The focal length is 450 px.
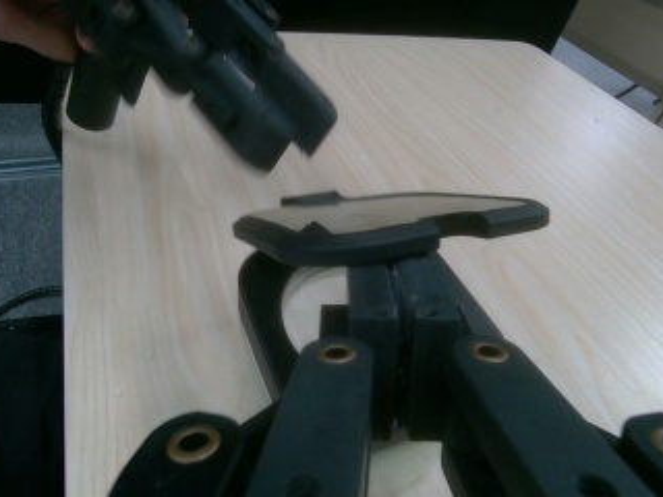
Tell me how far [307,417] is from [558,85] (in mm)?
580

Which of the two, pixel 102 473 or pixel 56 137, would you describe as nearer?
pixel 102 473

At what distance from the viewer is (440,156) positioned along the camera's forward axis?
371 mm

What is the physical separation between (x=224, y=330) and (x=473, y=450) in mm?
175

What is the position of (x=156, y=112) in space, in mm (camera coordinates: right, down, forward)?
(-135, -105, 349)

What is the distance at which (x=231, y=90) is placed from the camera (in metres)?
0.162

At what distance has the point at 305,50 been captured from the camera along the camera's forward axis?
473 mm

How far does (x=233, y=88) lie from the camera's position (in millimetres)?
161

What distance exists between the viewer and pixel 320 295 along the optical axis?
249 millimetres

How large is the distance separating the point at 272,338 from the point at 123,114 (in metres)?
0.293

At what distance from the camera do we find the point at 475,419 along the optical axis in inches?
2.35

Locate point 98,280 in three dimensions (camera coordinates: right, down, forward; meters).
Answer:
(-0.120, 0.017, 0.234)

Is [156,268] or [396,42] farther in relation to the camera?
[396,42]

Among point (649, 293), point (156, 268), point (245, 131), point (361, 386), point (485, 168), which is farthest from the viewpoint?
point (485, 168)

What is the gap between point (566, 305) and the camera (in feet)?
0.894

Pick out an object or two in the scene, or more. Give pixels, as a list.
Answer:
- lid [392,220]

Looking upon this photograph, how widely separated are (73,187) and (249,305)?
0.208 meters

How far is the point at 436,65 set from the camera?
1.654 ft
